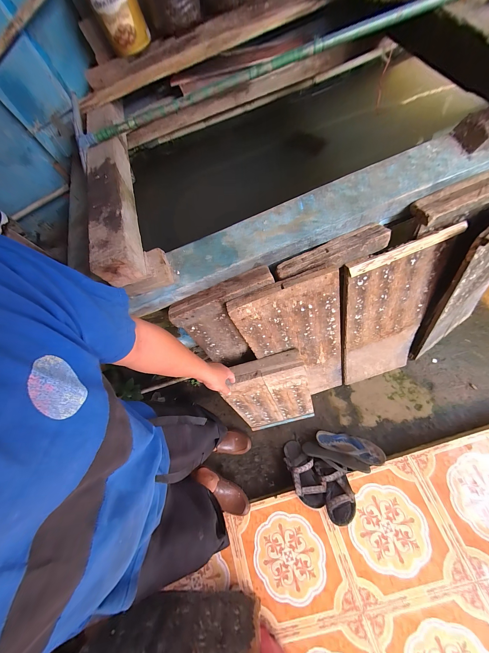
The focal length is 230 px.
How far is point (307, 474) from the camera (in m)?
0.97
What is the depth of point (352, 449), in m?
1.01
